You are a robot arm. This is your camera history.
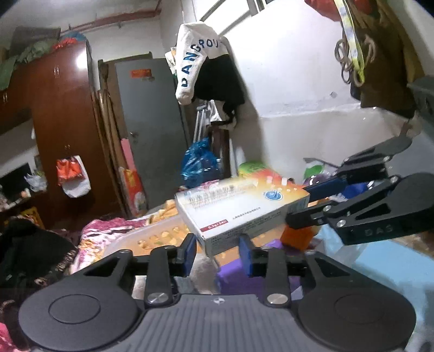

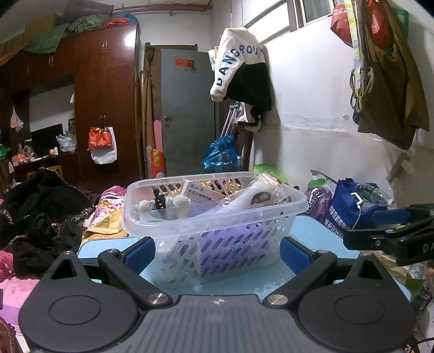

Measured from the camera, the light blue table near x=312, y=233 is 0.4 m away.
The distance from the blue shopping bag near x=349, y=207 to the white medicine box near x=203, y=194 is 0.6 m.
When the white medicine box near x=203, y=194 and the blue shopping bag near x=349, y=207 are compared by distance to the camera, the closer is the white medicine box.
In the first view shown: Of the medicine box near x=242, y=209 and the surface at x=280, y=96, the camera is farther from the surface at x=280, y=96.
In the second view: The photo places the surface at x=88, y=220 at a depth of 1.1 m.
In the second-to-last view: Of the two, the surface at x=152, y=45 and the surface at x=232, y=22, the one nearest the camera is the surface at x=232, y=22.
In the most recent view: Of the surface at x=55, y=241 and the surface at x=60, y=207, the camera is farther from the surface at x=60, y=207.
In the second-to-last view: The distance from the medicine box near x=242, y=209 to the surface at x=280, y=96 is 1.0 m.
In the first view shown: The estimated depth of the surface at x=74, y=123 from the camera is 1.7 m.
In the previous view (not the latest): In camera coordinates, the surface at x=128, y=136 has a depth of 2.3 m.
